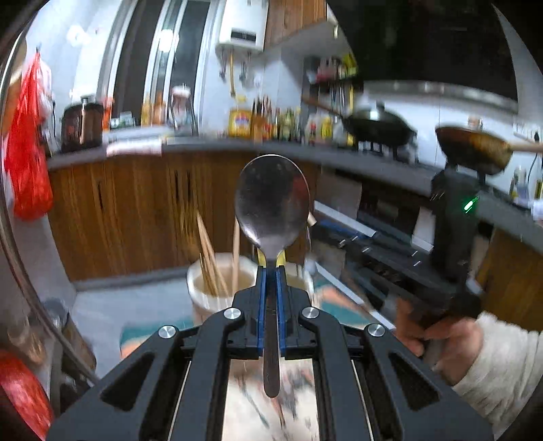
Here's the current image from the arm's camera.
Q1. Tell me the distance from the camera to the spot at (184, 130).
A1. ~1.249 m

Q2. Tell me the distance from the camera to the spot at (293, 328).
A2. ~0.074 m

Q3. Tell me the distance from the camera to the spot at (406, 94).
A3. ~0.769 m

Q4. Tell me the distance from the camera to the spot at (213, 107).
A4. ~1.345 m

